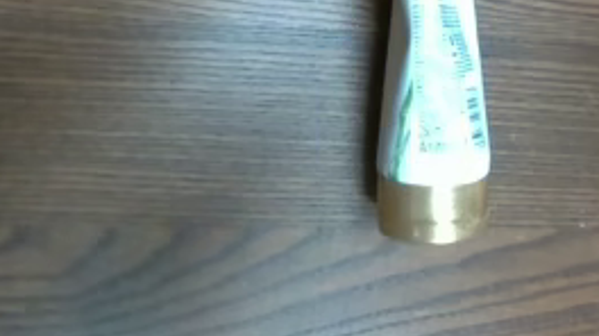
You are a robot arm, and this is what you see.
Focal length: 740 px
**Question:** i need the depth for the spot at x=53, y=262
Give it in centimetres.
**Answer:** Looks like 32.7 centimetres.

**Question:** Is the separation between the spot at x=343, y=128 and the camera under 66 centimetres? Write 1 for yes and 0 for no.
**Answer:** 1

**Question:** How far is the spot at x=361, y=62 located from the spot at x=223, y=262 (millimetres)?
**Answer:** It comes to 110 millimetres.

